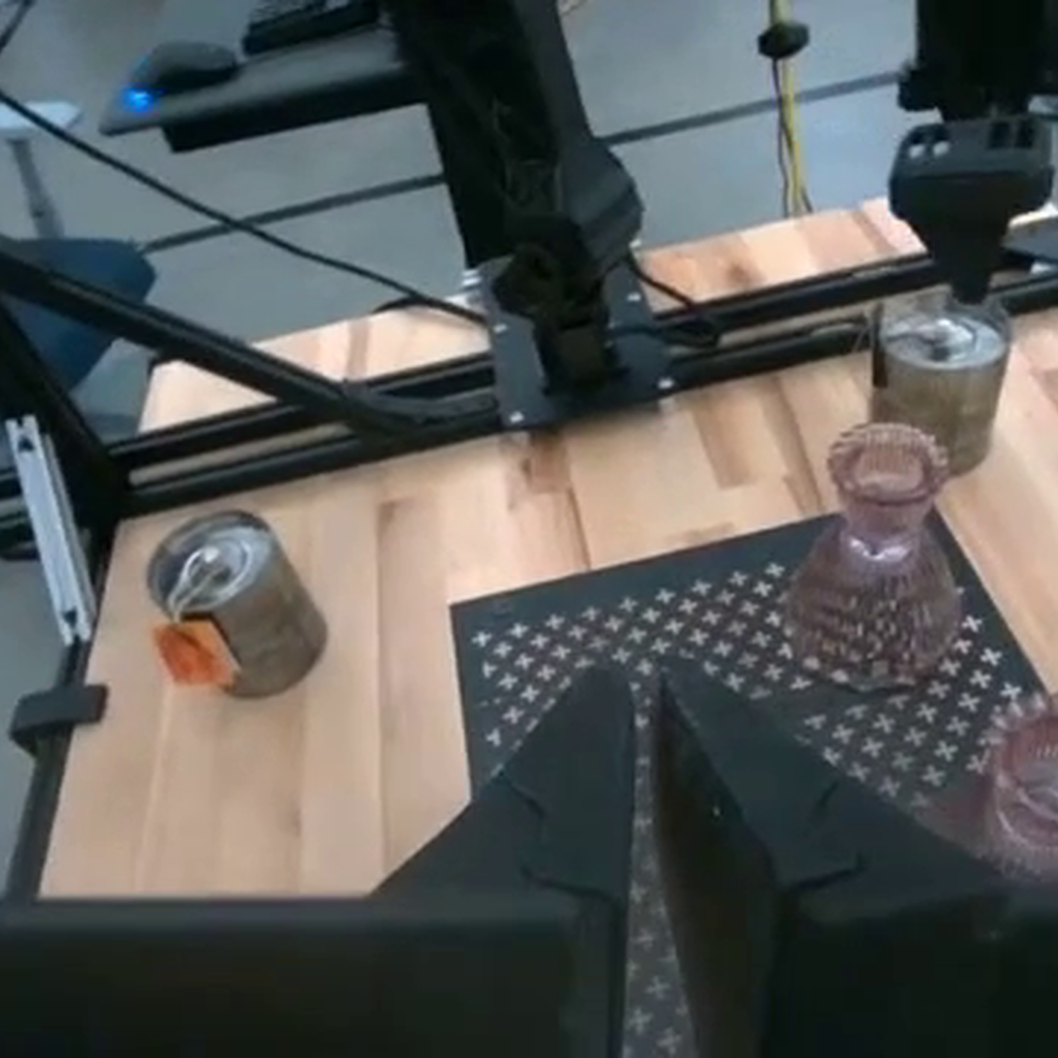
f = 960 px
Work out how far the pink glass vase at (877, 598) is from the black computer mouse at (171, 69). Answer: 42.5 inches.
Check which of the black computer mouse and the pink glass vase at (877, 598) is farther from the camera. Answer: The black computer mouse.
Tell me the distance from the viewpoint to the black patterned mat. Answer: 15.8 inches.
